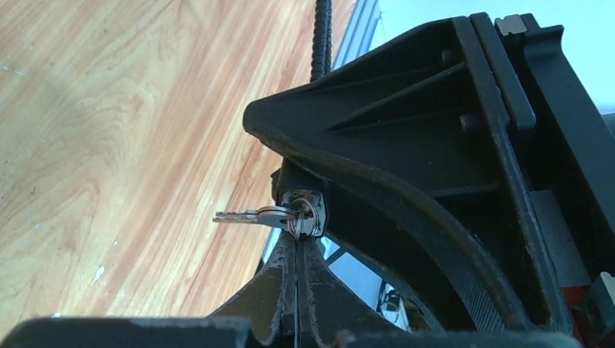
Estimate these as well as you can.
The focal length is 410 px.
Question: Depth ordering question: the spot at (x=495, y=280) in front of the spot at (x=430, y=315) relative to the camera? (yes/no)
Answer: Yes

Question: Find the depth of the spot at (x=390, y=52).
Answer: Estimated at 5.3 inches.

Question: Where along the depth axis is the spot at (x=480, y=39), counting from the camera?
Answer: It's about 4.7 inches away.

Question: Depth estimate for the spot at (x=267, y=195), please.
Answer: Approximately 13.4 inches.

